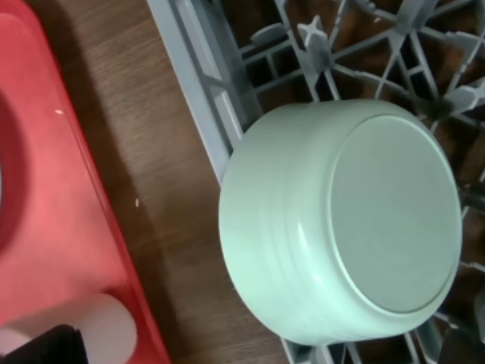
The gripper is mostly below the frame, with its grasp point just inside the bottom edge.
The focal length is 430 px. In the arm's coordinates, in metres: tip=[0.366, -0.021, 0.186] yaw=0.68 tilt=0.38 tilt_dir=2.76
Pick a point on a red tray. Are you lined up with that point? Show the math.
Red tray: at (52, 258)
Where the gripper would land: (291, 268)
Error right in the picture ≈ -0.200 m
Error up in the picture ≈ -0.043 m (as if seen from straight overhead; perspective puts the point's pixel above the landing spot)
Picture right, in the arm's axes = (cos(yaw), sin(yaw)) = (cos(0.68), sin(0.68)) = (0.778, 0.629)
Picture up, in the arm's axes = (-sin(yaw), cos(yaw)) = (-0.629, 0.778)
Move = error right × picture right + error up × picture up = -0.200 × (0.778, 0.629) + (-0.043) × (-0.629, 0.778) = (-0.129, -0.159) m
Goal = tip + move = (0.366, -0.021) + (-0.129, -0.159) = (0.237, -0.180) m
Length of the move = √((-0.129)² + (-0.159)²) = 0.205 m
Lined up (within 0.02 m)? 0.205 ≥ 0.02, so no
